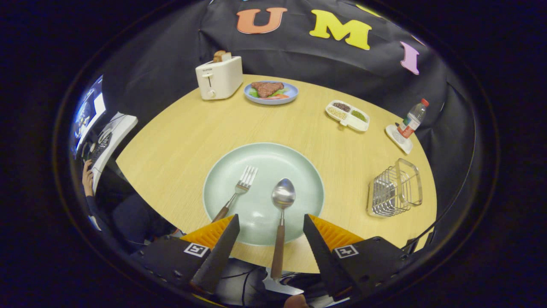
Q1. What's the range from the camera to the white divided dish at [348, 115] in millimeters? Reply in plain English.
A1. The scene depth at the white divided dish at [348, 115] is 406 mm.

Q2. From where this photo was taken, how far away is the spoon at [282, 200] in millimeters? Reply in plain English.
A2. The camera's distance to the spoon at [282, 200] comes out to 216 mm.

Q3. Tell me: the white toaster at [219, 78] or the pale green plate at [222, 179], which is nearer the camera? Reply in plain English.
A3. Of the two, the white toaster at [219, 78] and the pale green plate at [222, 179], the one nearest the camera is the pale green plate.

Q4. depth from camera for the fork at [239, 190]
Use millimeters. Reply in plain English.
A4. The photo places the fork at [239, 190] at a depth of 222 mm.

